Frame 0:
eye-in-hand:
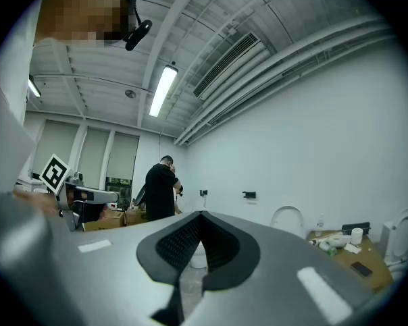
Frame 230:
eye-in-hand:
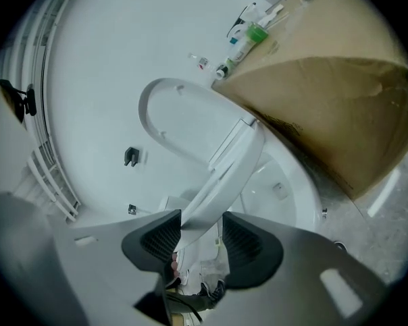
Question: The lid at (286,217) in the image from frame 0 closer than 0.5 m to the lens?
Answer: no

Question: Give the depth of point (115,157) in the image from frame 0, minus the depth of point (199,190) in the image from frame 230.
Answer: 1.11 m

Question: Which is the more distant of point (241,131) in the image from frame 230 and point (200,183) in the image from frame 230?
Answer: point (200,183) in the image from frame 230

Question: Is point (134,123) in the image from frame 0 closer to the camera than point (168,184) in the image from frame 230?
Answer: no

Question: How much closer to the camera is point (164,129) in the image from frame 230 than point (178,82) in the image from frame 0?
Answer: 0.73 m

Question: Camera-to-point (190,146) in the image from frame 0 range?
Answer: 3.33 m

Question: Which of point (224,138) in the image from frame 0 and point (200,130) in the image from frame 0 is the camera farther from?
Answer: point (200,130) in the image from frame 0

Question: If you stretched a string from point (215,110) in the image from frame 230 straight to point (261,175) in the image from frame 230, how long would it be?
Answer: 0.39 m

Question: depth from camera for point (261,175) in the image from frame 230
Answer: 0.49 m

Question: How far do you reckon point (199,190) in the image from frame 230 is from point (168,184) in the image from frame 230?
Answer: 0.39 m

